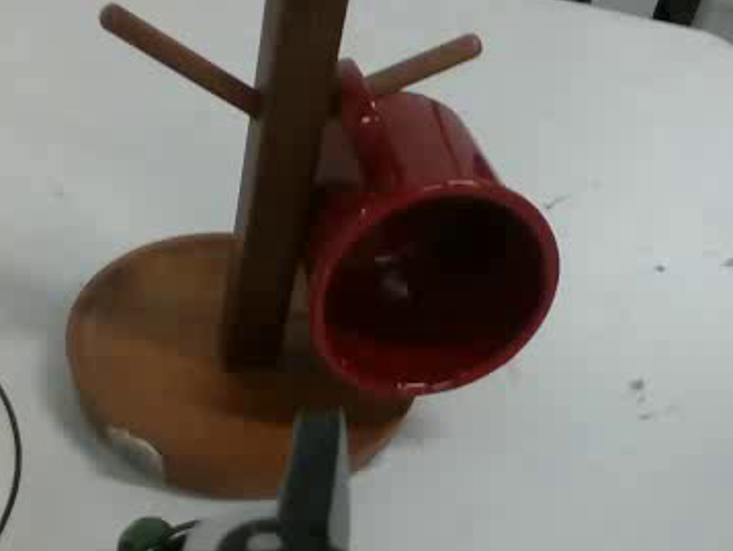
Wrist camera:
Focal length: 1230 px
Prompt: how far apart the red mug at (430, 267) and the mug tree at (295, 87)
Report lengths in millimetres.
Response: 137 millimetres or so.

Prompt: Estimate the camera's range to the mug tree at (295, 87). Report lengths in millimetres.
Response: The depth is 431 millimetres.

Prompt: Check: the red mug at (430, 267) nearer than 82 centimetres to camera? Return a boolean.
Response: true

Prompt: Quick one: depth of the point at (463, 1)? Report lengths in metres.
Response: The point at (463, 1) sits about 0.864 metres away.

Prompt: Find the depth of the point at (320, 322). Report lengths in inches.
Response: About 17.9 inches.

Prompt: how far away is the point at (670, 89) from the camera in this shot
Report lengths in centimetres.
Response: That's 82.5 centimetres.

